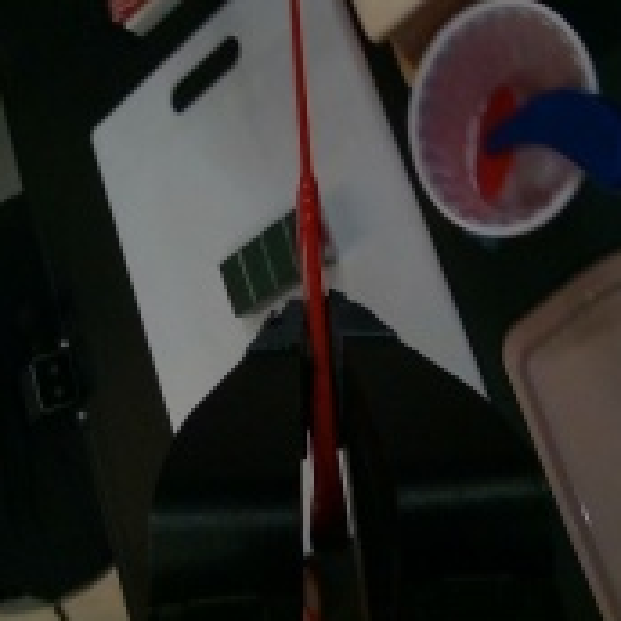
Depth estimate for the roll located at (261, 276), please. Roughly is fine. I'd estimate 18 inches.
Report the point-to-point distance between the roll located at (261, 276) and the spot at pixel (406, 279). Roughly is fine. 4 inches
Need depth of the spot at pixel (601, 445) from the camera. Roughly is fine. Maybe 15 inches.
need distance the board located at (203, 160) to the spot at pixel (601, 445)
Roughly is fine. approx 14 inches
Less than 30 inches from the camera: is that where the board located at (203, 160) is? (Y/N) Y
